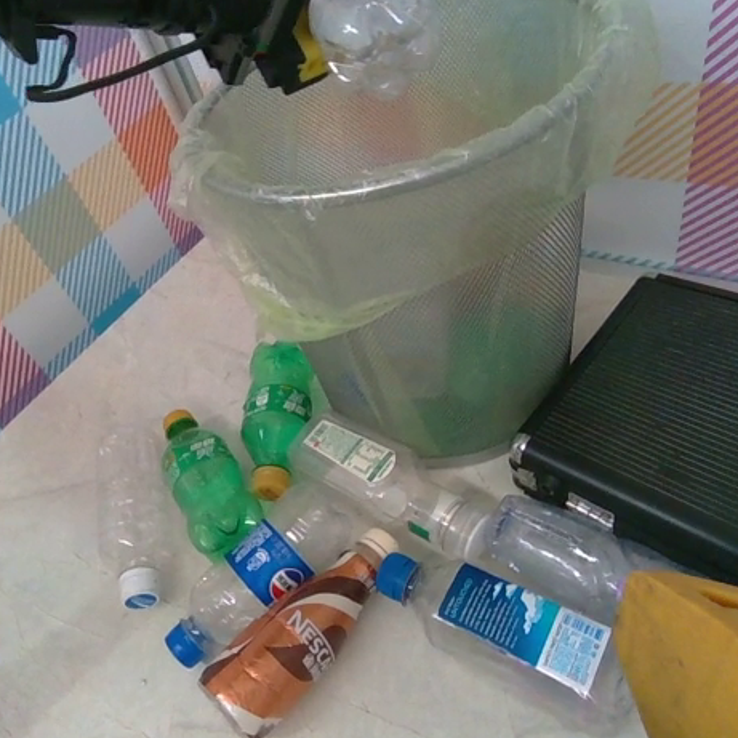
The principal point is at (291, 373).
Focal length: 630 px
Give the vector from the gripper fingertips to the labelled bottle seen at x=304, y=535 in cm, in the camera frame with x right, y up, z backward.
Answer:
(0.8, -8.3, -36.6)
